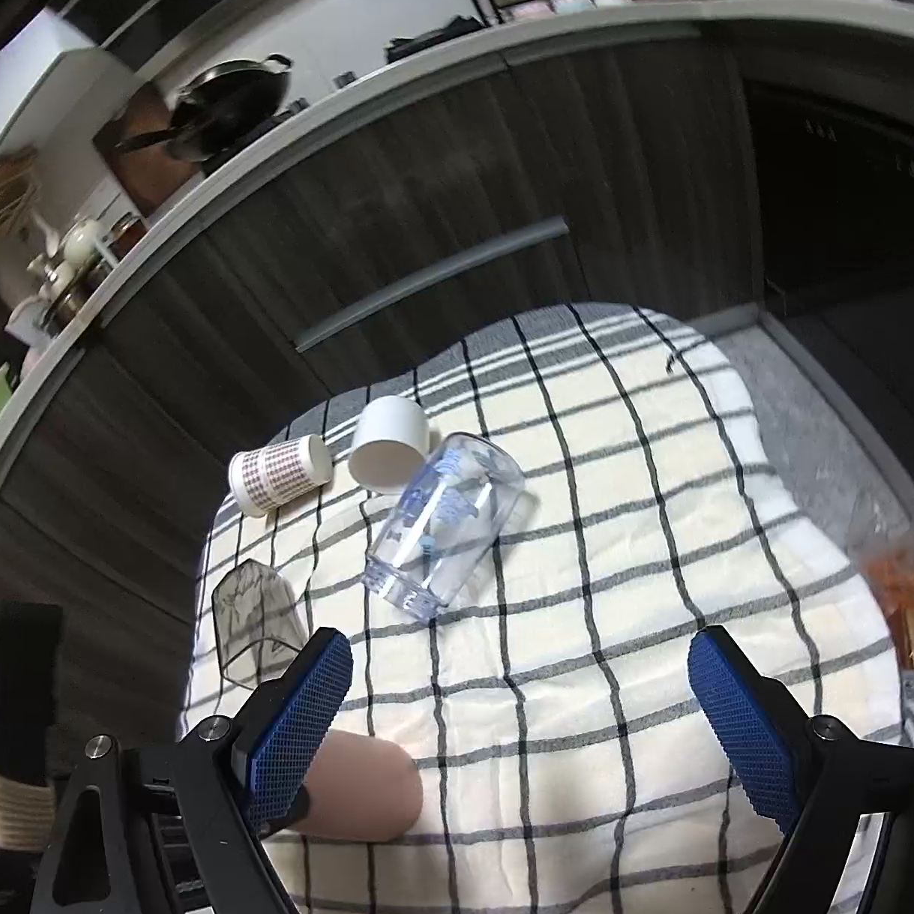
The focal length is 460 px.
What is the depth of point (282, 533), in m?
0.425
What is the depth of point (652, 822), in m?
0.195
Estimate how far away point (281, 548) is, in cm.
41.4
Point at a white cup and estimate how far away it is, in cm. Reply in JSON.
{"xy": [390, 446], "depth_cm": 35.0}
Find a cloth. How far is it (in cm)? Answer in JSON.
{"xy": [589, 825], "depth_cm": 21.0}
